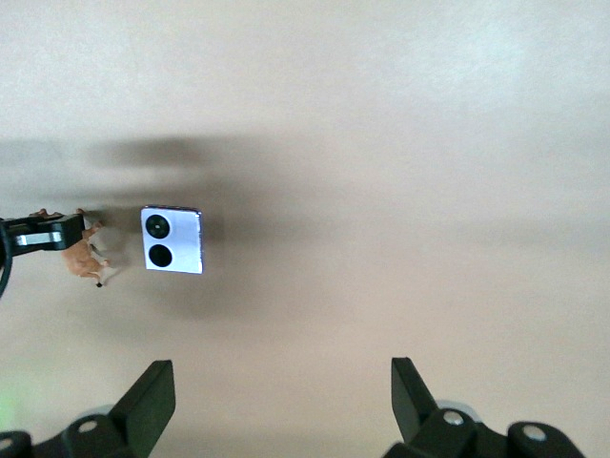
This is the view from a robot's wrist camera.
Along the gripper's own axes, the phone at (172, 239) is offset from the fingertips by 15.5 cm left, 1.3 cm up and 30.4 cm forward.
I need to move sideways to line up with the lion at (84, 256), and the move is 26.7 cm left.
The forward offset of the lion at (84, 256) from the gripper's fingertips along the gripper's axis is 30.0 cm.
